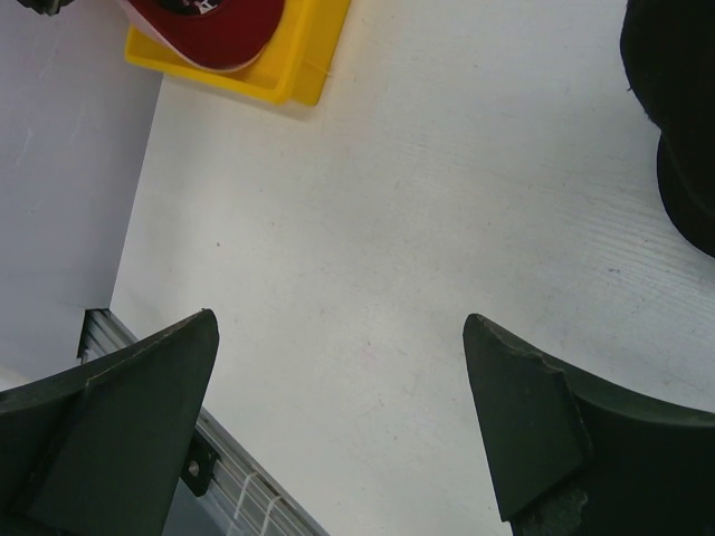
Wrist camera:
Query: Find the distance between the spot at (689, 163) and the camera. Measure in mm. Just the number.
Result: 131
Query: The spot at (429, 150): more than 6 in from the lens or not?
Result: Yep.
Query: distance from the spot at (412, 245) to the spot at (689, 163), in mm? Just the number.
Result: 272
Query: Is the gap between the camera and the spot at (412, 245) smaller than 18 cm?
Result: Nope.
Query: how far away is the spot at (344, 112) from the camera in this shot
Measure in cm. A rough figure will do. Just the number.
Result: 45
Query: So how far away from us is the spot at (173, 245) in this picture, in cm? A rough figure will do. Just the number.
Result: 64
